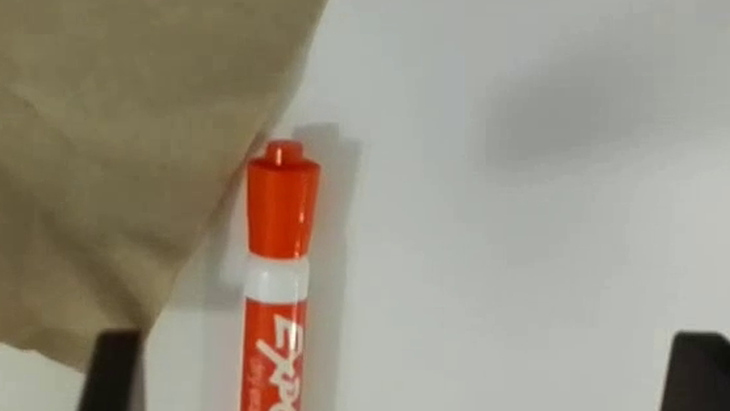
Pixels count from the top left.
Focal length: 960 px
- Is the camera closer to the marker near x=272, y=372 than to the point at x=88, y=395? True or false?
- False.
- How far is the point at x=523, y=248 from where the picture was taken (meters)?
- The camera is 0.266 meters from the point at x=523, y=248.
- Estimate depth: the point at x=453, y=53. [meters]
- 0.247 meters.
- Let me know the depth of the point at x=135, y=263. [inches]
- The point at x=135, y=263 sits about 9.2 inches away.
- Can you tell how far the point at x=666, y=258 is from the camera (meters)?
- Approximately 0.276 meters.
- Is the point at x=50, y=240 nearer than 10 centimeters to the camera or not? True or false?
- False.
